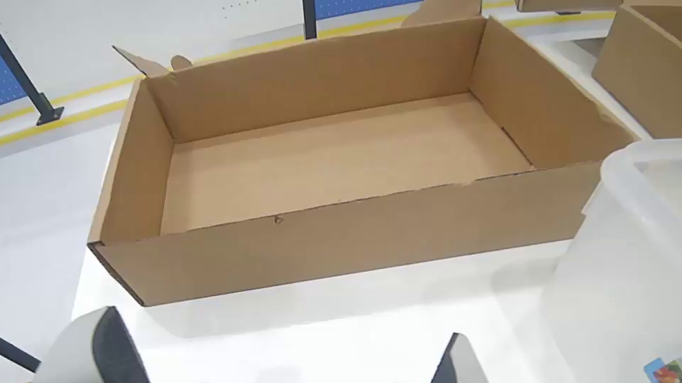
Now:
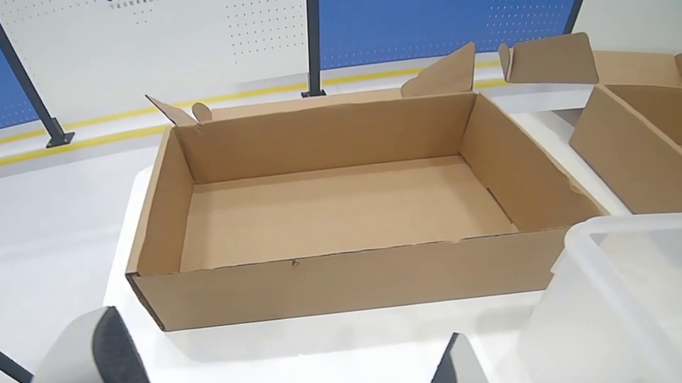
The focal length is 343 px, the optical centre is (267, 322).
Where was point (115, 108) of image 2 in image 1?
[103, 77]
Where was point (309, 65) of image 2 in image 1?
[304, 14]
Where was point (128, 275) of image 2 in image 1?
[91, 245]
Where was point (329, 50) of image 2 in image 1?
out of view
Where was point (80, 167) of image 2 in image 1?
[72, 143]
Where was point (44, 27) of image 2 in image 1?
out of view
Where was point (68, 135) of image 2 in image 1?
[58, 110]
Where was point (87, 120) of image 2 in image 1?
[76, 92]
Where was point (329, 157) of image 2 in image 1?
[322, 102]
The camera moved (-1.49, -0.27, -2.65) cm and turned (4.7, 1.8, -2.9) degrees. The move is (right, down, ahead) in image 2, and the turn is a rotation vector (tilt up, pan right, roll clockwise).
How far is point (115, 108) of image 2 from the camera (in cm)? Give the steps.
In image 1: (103, 77)
Lens distortion: too large to triangulate
Estimated depth ~ 166.9 cm
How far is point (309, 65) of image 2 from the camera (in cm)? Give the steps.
In image 1: (304, 14)
Lens distortion: too large to triangulate
Estimated depth ~ 169.7 cm
